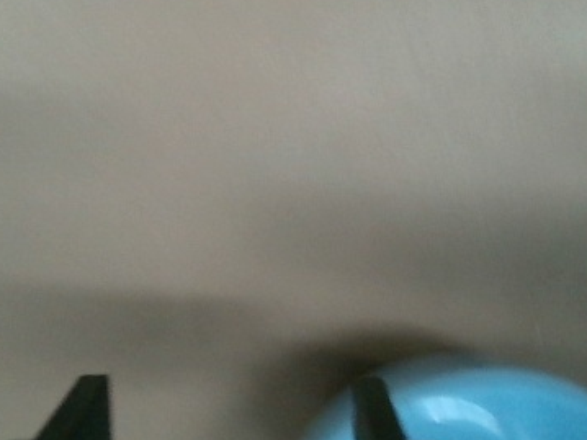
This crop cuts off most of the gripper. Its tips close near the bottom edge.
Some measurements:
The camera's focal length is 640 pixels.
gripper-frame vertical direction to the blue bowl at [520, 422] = down
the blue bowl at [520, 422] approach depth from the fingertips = 6.0 centimetres
